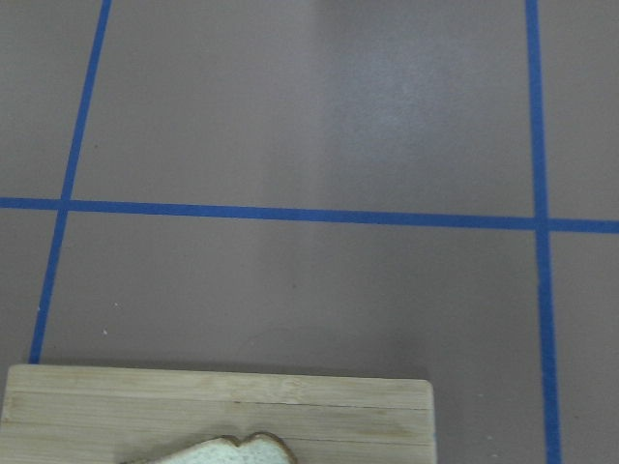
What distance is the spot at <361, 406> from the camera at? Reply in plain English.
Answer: 31.4 cm, roughly.
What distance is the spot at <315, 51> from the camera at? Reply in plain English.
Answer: 40.4 cm, roughly.
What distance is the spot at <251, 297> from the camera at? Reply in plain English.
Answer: 36.1 cm, roughly.
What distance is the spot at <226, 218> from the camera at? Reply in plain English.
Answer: 38.0 cm, roughly.
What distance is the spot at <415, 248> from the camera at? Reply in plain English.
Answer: 35.1 cm, roughly.
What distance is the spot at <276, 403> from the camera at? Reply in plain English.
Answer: 32.3 cm, roughly.
